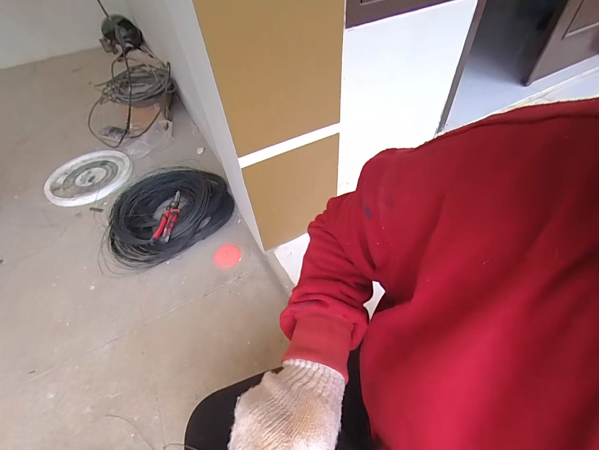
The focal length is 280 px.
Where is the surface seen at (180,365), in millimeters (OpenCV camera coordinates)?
(-269, 318, 633)

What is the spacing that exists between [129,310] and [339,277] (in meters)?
0.652

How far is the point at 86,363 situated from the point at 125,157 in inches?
28.84

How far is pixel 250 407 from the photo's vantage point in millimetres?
229

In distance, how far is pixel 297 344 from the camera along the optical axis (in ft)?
0.914

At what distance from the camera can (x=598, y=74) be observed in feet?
4.953

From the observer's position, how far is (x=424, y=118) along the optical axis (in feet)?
5.905

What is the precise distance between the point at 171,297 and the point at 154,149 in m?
0.680

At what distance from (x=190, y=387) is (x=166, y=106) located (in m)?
1.102

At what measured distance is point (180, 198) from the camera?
0.895 metres

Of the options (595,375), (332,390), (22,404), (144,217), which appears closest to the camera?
(595,375)

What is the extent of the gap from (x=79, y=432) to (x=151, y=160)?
0.868 meters

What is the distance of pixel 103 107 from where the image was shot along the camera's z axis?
1.249 meters

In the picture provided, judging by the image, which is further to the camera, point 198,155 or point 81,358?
point 198,155

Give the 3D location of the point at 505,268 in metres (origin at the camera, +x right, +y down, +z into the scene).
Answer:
(0.117, 0.024, 0.159)

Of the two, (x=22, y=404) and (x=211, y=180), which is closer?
(x=22, y=404)

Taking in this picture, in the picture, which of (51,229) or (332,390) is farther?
(51,229)

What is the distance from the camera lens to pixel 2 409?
58.7 cm

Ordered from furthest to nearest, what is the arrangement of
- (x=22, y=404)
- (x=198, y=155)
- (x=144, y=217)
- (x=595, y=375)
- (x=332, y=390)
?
(x=198, y=155), (x=144, y=217), (x=22, y=404), (x=332, y=390), (x=595, y=375)

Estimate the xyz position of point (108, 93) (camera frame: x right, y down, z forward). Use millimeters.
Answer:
(-760, -523, 1113)

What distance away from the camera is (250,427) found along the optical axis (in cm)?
21.8

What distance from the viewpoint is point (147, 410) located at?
0.580m

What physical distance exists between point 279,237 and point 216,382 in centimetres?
36.2
